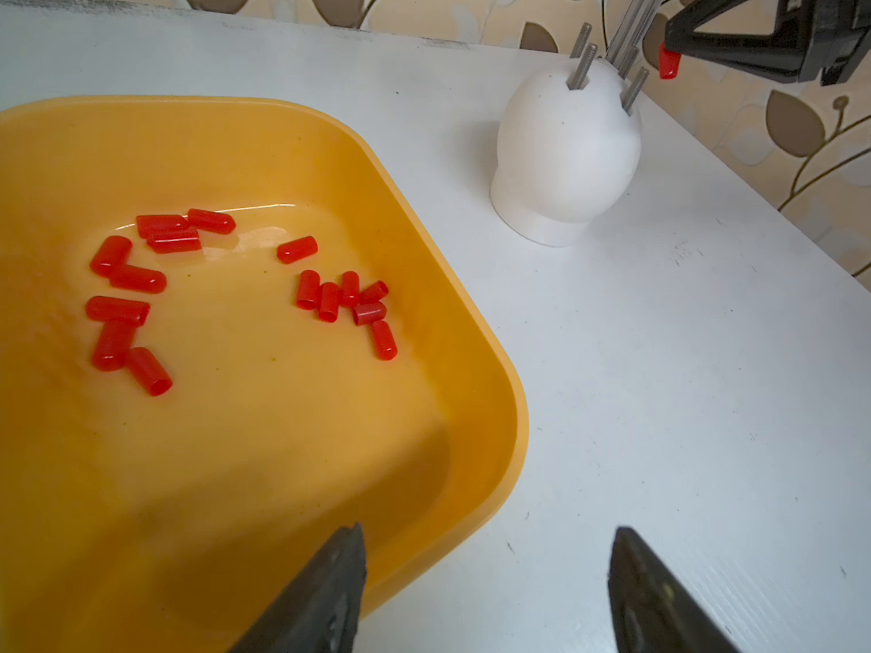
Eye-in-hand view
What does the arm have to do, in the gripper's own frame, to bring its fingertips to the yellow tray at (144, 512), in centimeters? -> left by 13.8; down by 4.5; forward by 4.5
